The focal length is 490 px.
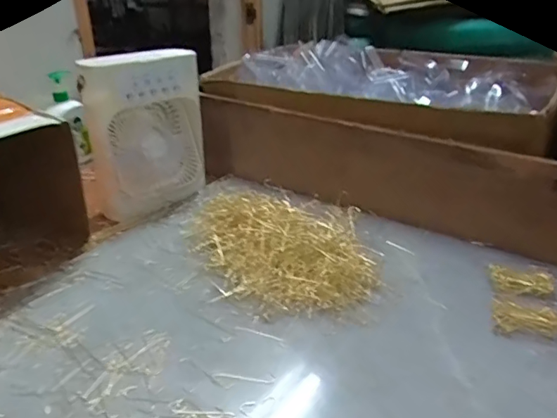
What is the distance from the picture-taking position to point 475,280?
662 mm

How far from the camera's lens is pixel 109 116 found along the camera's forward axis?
771 mm

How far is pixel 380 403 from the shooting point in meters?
0.460

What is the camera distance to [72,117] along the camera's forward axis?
1.022 meters

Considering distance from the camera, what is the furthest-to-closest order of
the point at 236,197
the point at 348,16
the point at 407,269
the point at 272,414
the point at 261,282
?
the point at 348,16 → the point at 236,197 → the point at 407,269 → the point at 261,282 → the point at 272,414

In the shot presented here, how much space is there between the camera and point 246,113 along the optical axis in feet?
3.008

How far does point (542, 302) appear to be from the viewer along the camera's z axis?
60.3cm

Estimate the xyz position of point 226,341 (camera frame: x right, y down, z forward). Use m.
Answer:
(-0.058, 0.147, 0.546)

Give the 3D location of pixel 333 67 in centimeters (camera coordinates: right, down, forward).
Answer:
(11.9, -30.5, 106.7)

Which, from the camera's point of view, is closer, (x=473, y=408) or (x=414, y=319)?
(x=473, y=408)

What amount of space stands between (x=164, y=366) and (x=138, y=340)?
54 mm

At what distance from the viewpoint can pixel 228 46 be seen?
1854 millimetres

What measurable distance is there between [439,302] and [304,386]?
0.228 m

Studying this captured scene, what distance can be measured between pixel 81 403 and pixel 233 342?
162 millimetres

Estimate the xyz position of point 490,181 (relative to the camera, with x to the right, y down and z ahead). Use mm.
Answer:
(319, -41, 744)

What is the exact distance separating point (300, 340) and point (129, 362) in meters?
0.183

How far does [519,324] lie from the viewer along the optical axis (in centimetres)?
57.2

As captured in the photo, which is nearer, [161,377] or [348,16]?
[161,377]

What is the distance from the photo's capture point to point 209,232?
2.298 feet

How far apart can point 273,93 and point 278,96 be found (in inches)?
0.45

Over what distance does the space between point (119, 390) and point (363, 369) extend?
0.802 ft

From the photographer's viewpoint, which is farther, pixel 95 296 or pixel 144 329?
pixel 95 296

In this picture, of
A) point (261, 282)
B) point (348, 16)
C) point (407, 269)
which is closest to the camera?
point (261, 282)
